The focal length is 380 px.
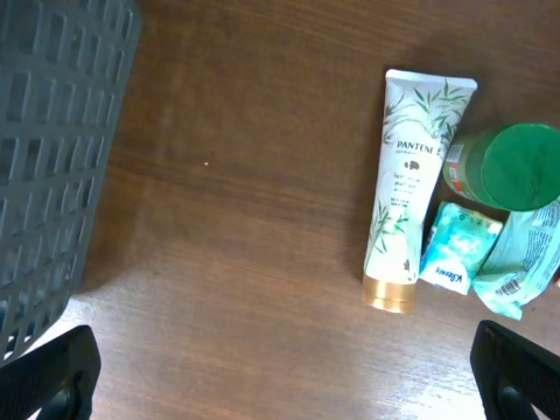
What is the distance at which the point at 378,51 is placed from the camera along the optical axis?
1.132 ft

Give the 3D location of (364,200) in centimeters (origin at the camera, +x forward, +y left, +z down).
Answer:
(36.6, -8.2, -1.0)

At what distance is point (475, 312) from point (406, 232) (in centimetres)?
13.2

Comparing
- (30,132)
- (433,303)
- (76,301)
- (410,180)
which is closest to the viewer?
(30,132)

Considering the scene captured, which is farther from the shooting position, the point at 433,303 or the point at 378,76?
the point at 433,303

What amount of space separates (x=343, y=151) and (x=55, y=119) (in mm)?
235

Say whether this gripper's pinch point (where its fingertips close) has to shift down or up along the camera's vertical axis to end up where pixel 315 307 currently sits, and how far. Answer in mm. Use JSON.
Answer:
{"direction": "down", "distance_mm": 66}

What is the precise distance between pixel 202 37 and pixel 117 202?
180 mm

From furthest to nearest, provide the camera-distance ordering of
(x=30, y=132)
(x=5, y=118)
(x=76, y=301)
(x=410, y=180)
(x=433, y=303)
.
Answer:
(x=76, y=301) → (x=433, y=303) → (x=410, y=180) → (x=30, y=132) → (x=5, y=118)

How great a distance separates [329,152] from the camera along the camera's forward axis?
14.24 inches

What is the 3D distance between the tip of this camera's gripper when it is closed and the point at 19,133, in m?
0.207

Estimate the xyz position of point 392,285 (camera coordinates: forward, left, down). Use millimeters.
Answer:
(328, -99, 66)

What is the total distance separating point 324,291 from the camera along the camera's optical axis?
0.383m

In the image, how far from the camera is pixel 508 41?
0.336m

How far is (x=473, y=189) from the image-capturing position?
0.962ft

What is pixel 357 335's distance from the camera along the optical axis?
1.272 feet

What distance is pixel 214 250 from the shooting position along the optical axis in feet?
1.260

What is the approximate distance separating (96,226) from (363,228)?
0.270m

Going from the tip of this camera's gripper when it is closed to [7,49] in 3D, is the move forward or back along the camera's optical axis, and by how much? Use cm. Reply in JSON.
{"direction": "forward", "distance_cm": 9.1}

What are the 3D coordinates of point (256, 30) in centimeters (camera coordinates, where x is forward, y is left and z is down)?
(35.0, 2.2, -16.5)

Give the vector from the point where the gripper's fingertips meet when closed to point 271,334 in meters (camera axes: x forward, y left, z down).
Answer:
(0.299, 0.010, 0.095)

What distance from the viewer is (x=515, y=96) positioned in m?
0.342

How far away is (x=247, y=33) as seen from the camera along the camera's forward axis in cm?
35.1

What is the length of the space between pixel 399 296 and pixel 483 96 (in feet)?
0.657

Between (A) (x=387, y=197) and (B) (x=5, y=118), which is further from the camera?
(A) (x=387, y=197)

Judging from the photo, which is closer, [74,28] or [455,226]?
[74,28]

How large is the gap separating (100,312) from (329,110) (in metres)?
0.314
